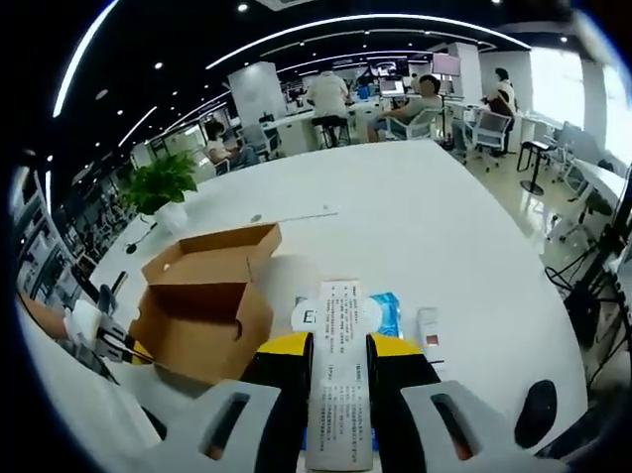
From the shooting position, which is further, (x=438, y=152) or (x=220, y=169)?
(x=220, y=169)

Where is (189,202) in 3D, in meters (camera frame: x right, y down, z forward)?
(-0.691, -0.185, 0.978)

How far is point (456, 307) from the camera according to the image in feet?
0.824

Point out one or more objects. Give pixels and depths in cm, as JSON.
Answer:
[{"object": "box", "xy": [200, 296], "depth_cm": 32.1}, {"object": "blue wipes pack", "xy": [380, 311], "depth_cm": 22.5}, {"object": "flat printed pack", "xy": [339, 370], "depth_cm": 8.3}, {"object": "white table", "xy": [434, 226], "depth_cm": 39.8}]

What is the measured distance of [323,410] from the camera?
0.068m

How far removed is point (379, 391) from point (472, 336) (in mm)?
258

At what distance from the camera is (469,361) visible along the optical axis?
0.183m

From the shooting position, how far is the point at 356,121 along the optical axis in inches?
104.32

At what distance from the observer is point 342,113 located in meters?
2.299

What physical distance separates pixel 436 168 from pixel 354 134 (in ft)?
8.094

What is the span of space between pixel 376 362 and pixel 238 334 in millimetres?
209

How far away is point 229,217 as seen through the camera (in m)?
0.669

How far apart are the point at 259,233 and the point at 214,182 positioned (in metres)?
0.888

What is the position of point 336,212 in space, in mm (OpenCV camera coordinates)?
(52, -60, 524)

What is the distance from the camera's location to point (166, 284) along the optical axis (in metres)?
0.328

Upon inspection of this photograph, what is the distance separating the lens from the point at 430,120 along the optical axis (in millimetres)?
1839

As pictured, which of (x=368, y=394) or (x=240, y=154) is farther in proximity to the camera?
(x=240, y=154)

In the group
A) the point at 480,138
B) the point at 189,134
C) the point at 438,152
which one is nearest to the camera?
the point at 438,152
